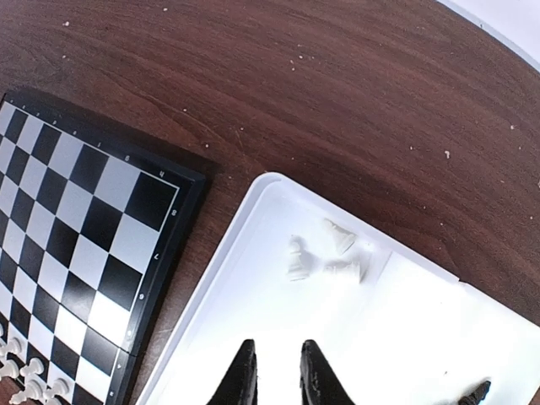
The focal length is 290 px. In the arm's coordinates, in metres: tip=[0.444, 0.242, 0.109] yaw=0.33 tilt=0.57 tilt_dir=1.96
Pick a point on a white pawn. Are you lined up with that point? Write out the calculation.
White pawn: pixel (343, 238)
Where the gripper would land: (284, 303)
Error right in the image ≈ 0.040 m
Error up in the image ≈ 0.043 m
Image right, in the arm's axes = (cos(yaw), sin(yaw)) = (cos(0.33), sin(0.33)) = (0.946, 0.324)
Image up, in the arm's axes = (-sin(yaw), cos(yaw)) = (-0.324, 0.946)
Move = error right · image right + error up · image up = 0.040 · (0.946, 0.324) + 0.043 · (-0.324, 0.946) = (0.024, 0.054) m
New position = tip + move = (0.444, 0.242) + (0.024, 0.054) = (0.468, 0.296) m
Length of the move = √(0.024² + 0.054²) = 0.059 m
Lined up (within 0.02 m)? 0.059 ≥ 0.02, so no
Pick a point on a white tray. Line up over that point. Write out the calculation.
White tray: pixel (413, 328)
Where the gripper would land: (284, 303)
Error right in the image ≈ 0.093 m
Error up in the image ≈ -0.025 m
Image right, in the arm's axes = (cos(yaw), sin(yaw)) = (cos(0.33), sin(0.33)) = (0.946, 0.324)
Image up, in the arm's axes = (-sin(yaw), cos(yaw)) = (-0.324, 0.946)
Move = error right · image right + error up · image up = 0.093 · (0.946, 0.324) + (-0.025) · (-0.324, 0.946) = (0.096, 0.006) m
New position = tip + move = (0.444, 0.242) + (0.096, 0.006) = (0.540, 0.248) m
Length of the move = √(0.096² + 0.006²) = 0.096 m
Lined up already (within 0.02 m)? 0.096 ≥ 0.02, so no
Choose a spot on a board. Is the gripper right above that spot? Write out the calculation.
Board: pixel (96, 210)
Where the gripper would land: (284, 303)
Error right in the image ≈ -0.136 m
Error up in the image ≈ 0.063 m
Image right, in the arm's axes = (cos(yaw), sin(yaw)) = (cos(0.33), sin(0.33)) = (0.946, 0.324)
Image up, in the arm's axes = (-sin(yaw), cos(yaw)) = (-0.324, 0.946)
Move = error right · image right + error up · image up = -0.136 · (0.946, 0.324) + 0.063 · (-0.324, 0.946) = (-0.149, 0.016) m
New position = tip + move = (0.444, 0.242) + (-0.149, 0.016) = (0.295, 0.258) m
Length of the move = √((-0.149)² + 0.016²) = 0.150 m
Lined up (within 0.02 m)? 0.150 ≥ 0.02, so no
